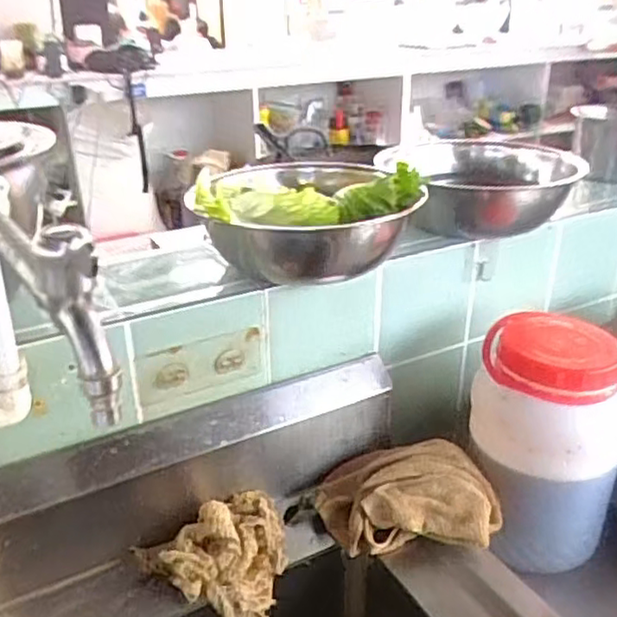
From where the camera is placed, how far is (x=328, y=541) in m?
0.728

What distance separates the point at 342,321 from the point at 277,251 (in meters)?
0.144

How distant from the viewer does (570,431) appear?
68.5 cm

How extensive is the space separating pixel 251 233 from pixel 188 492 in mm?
293

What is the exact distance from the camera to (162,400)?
2.259ft

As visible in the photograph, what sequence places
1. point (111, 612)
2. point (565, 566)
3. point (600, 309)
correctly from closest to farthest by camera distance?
1. point (111, 612)
2. point (565, 566)
3. point (600, 309)

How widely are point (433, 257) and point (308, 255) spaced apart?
0.193 meters

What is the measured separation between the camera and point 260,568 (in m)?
0.685

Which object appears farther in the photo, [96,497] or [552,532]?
[552,532]

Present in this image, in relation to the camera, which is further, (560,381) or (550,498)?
(550,498)

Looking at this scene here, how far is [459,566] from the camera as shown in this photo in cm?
69.6

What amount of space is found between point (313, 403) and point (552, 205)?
1.224 feet

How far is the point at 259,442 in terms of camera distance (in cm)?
72.6

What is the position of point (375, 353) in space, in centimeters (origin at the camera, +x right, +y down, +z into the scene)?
(8.3, 5.6, 81.1)

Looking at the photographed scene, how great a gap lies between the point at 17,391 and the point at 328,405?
1.117 ft

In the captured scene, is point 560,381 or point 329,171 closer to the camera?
point 560,381

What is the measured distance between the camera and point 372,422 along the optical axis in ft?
2.642

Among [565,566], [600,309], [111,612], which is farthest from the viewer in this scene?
[600,309]

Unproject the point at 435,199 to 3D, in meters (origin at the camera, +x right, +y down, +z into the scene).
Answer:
(0.149, -0.127, 0.764)

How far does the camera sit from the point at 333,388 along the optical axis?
0.778 meters

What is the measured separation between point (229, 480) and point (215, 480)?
0.70 inches

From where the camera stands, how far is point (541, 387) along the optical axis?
0.695 meters

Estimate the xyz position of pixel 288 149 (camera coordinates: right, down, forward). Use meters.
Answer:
(-0.041, -0.318, 1.315)
